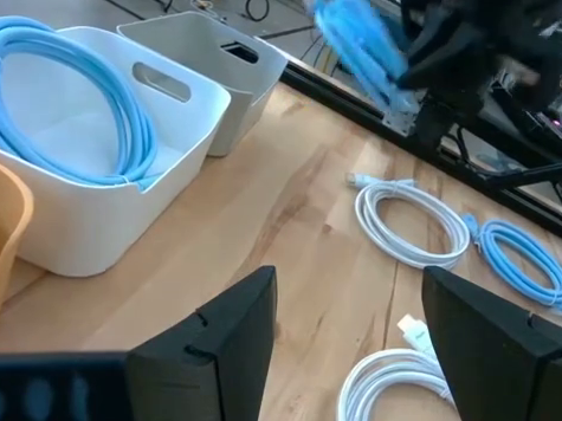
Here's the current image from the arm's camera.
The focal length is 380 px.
**Give me the depth of the light blue coil at (66,92). (Unit: meters)**
0.333

**Give me the depth of pixel (185,86). (Unit: meters)**
0.350

**Give me the depth of pixel (387,358). (Unit: meters)**
0.267

**Give me the depth of pixel (193,278). (Unit: meters)**
0.276

**Give me the depth of pixel (462,166). (Unit: meters)**
0.626

**Give me the depth of pixel (30,251). (Unit: meters)**
0.233

**distance from camera to pixel (207,47), in meters?**
0.504

